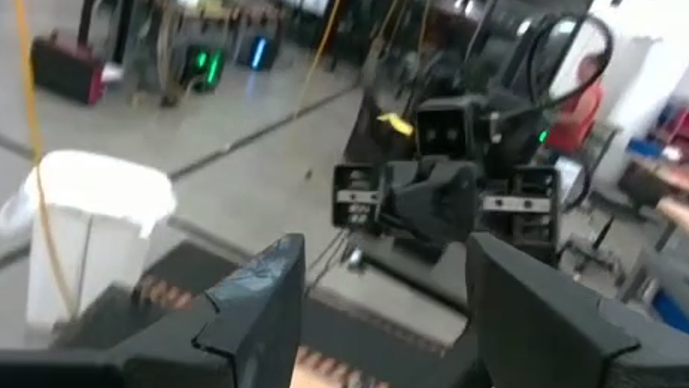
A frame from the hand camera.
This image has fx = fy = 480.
So which is further, pixel column 131, row 173 or pixel column 197, row 257?
pixel column 197, row 257

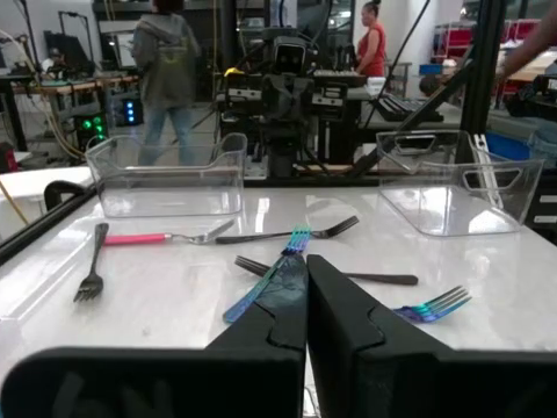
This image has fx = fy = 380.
So which is further, pixel column 46, row 368 or pixel column 273, row 156?
pixel column 273, row 156

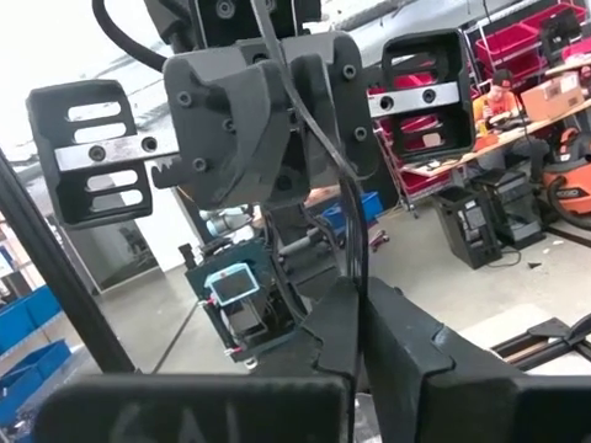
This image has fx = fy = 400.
So which is further, pixel column 9, row 276 or pixel column 206, row 32?
pixel column 9, row 276

